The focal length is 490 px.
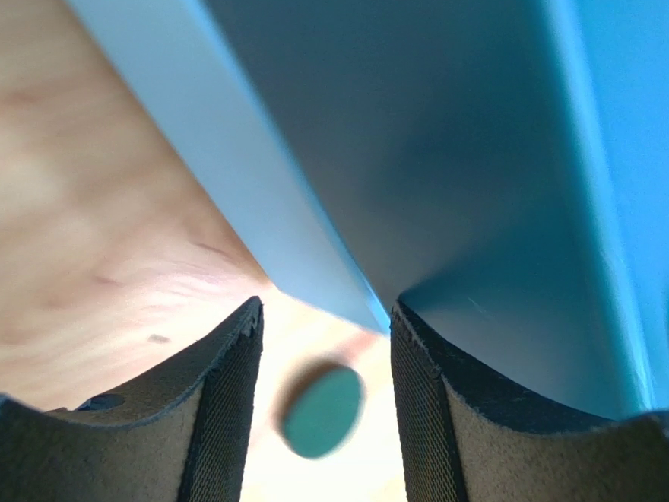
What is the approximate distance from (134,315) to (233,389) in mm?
113

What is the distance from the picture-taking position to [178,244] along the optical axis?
0.669 ft

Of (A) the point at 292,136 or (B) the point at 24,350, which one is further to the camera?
(B) the point at 24,350

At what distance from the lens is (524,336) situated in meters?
0.12

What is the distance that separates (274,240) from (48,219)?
0.08 m

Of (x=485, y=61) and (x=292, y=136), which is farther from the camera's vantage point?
(x=292, y=136)

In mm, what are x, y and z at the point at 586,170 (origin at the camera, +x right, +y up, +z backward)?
(39, 13, -77)

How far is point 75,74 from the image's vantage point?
0.17m

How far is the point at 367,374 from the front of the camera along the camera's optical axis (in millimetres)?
288

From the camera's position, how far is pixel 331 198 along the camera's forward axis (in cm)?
13.4

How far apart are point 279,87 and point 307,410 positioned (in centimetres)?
18.8

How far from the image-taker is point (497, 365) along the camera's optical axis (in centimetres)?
13.2

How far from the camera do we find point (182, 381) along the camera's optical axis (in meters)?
0.09

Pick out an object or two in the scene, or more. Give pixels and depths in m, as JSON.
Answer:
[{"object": "counter", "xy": [7, 176], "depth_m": 0.162}, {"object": "green disc", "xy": [323, 411], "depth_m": 0.265}]

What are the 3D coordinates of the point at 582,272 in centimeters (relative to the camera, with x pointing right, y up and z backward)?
(4.5, -0.4, -9.1)

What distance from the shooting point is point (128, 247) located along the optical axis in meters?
0.19

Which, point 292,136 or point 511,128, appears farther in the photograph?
point 292,136
